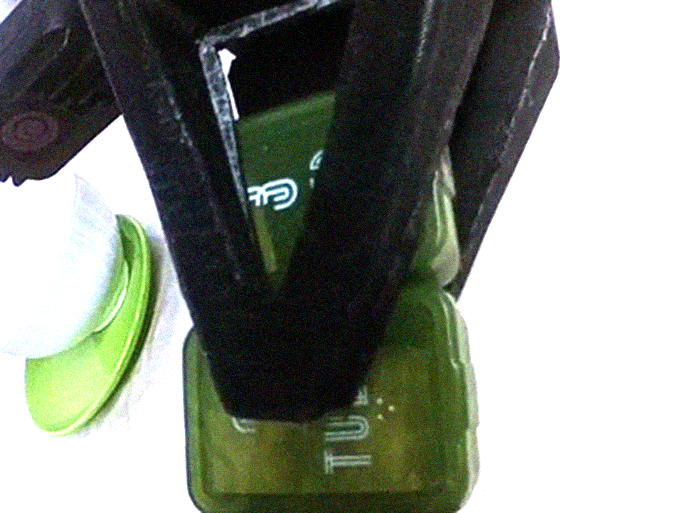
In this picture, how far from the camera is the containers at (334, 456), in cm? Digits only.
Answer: 7.0
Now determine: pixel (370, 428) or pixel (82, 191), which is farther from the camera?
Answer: pixel (82, 191)
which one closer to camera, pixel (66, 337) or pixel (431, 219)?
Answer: pixel (431, 219)
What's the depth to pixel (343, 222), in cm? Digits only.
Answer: 6.5
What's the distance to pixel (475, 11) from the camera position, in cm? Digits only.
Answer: 6.5
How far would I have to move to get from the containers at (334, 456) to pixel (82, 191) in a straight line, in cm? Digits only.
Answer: 29.1
